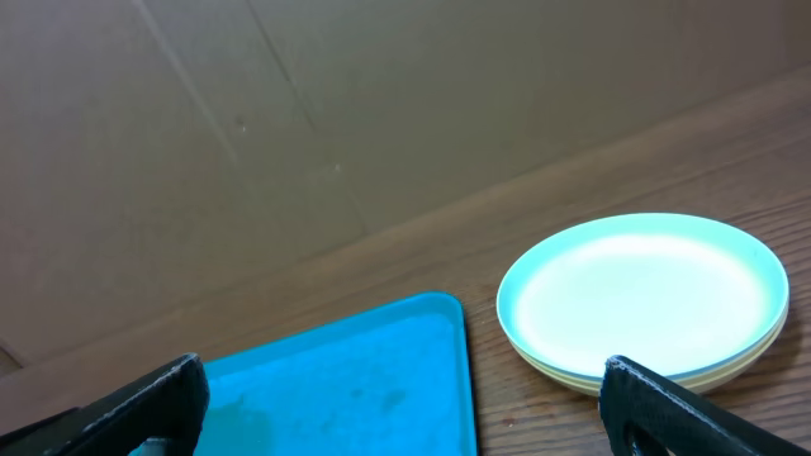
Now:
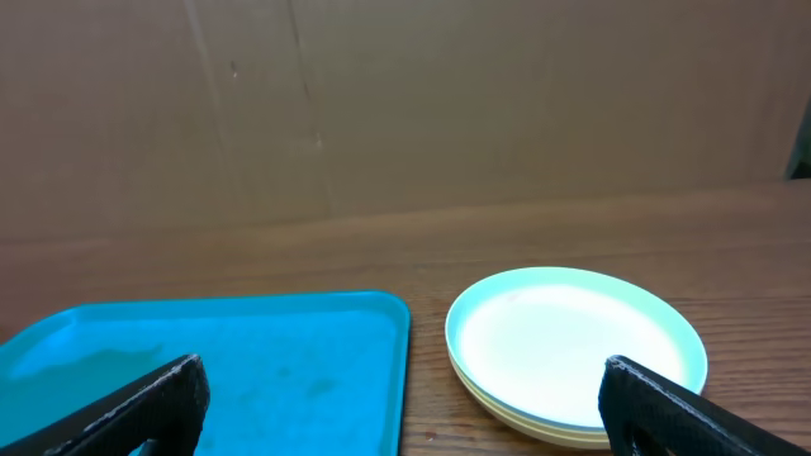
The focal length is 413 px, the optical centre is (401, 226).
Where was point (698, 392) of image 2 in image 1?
[784, 310]
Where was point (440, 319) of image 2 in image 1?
[493, 304]
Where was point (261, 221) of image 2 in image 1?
[306, 255]
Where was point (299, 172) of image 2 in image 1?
[327, 200]
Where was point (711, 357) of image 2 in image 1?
[795, 269]
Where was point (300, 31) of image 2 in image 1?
[288, 68]
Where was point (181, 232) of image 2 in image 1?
[239, 286]
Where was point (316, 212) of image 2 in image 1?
[353, 232]
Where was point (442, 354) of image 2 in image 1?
[503, 337]
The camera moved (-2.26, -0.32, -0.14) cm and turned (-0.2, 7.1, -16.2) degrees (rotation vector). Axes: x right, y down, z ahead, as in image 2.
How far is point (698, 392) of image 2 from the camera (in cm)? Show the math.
In image 1: (784, 310)
Lens distortion: small
Without the rotation = (784, 310) rotated by (0.2, -7.1, 16.2) degrees = (665, 388)
Shift in x = 665 - 698 = -33 px
Pixels from centre = 665 - 401 = 264 px
Depth = (focal length * move right - pixels from centre * move ahead) / shift = (413 * (-2.26) - 264 * (-0.14)) / (-33) = (-933.38 - (-36.96)) / (-33) = -896.42 / (-33) = 27.2 cm
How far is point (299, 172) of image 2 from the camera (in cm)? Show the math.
In image 1: (327, 200)
Lens distortion: small
Without the rotation = (327, 200) rotated by (0.2, -7.1, 16.2) degrees = (284, 170)
Shift in x = 284 - 299 = -15 px
Pixels from centre = 284 - 401 = -117 px
Depth = (focal length * move right - pixels from centre * move ahead) / shift = (413 * (-2.26) - (-117) * (-0.14)) / (-15) = (-933.38 - 16.38) / (-15) = -949.76 / (-15) = 63.3 cm
